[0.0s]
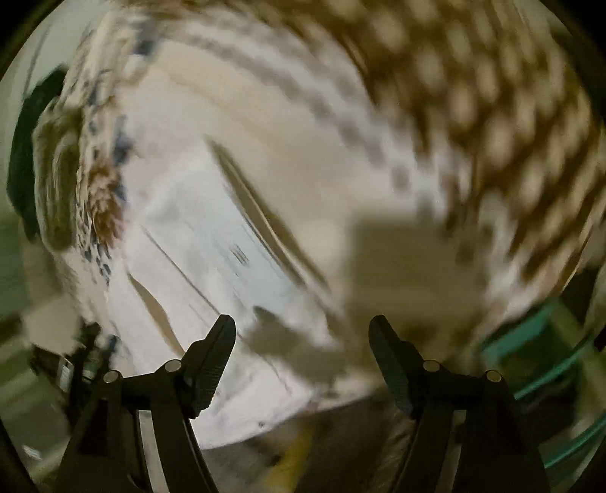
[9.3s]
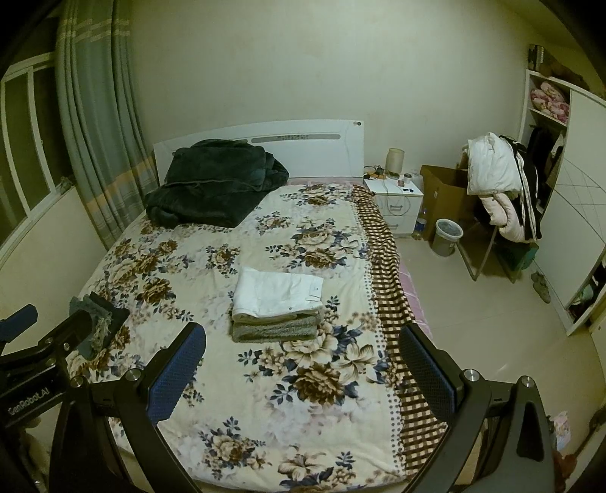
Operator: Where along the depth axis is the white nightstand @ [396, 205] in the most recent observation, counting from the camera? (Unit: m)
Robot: approx. 1.602 m
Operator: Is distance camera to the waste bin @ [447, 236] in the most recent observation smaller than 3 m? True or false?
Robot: true
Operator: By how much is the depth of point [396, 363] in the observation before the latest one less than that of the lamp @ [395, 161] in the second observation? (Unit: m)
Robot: 1.572 m
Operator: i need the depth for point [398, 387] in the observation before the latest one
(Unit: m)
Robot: approx. 0.067 m
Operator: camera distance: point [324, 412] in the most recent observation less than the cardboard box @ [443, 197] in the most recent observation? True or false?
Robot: true
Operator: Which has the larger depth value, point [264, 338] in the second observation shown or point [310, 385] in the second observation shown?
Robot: point [264, 338] in the second observation shown
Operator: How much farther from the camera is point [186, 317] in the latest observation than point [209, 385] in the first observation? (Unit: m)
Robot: 0.680 m
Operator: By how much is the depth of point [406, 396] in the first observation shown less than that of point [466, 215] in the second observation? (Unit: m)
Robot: 1.488 m
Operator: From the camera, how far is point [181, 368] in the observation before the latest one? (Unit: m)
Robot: approx. 0.065 m
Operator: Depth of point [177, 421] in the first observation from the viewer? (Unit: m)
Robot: approx. 0.042 m
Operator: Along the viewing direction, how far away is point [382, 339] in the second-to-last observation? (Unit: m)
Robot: approx. 0.087 m
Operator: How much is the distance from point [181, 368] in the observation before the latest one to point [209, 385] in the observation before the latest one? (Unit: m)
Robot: approx. 0.014 m
